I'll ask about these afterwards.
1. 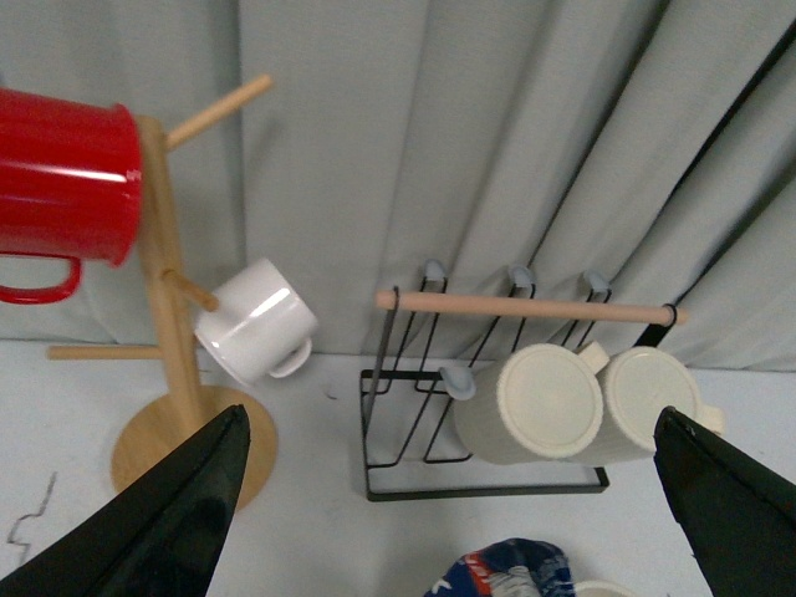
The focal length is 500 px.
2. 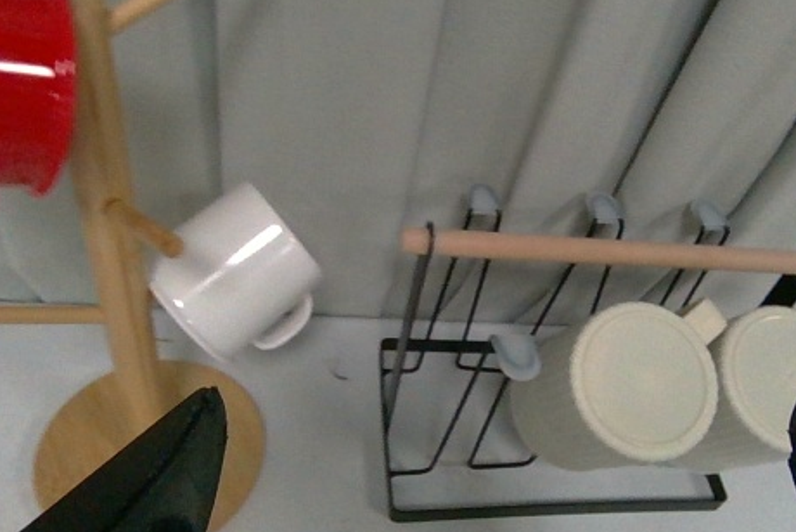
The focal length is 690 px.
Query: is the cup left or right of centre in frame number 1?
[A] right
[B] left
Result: B
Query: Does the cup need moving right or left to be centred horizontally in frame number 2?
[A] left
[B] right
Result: B
